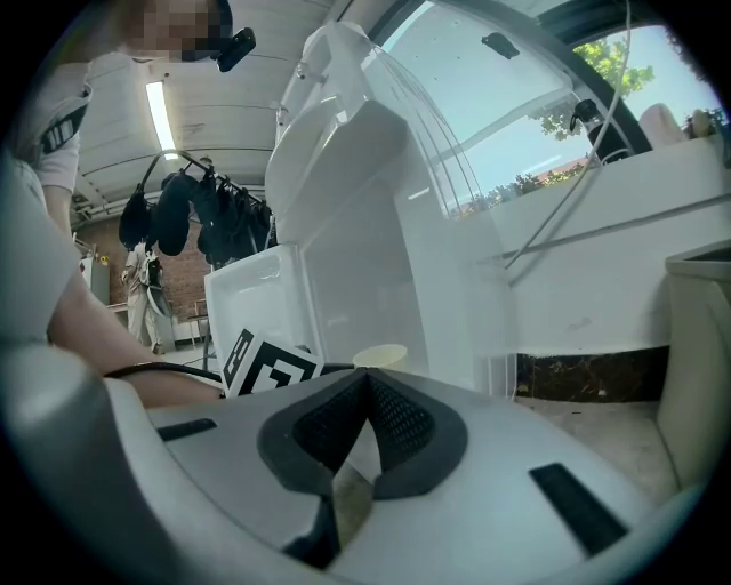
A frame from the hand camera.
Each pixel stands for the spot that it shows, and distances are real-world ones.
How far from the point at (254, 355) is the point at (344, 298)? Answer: Between the point at (344, 298) and the point at (254, 355), the distance is 29.8cm.
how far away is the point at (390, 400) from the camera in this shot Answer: Measured from the camera, the point at (390, 400) is 8.1cm away.
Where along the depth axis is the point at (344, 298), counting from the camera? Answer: The camera sees the point at (344, 298) at a depth of 41.2cm.
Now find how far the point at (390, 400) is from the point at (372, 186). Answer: The real-world distance between the point at (372, 186) and the point at (390, 400) is approximately 17.9cm.
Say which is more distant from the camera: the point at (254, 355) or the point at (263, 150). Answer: When the point at (254, 355) and the point at (263, 150) are compared by camera distance, the farther is the point at (263, 150).
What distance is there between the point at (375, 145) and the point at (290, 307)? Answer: The estimated distance from the point at (290, 307) to the point at (375, 145) is 30.7cm.
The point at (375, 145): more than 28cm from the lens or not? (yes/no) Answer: No
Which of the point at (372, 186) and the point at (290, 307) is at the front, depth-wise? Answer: In this photo, of the point at (372, 186) and the point at (290, 307), the one closer to the camera is the point at (372, 186).
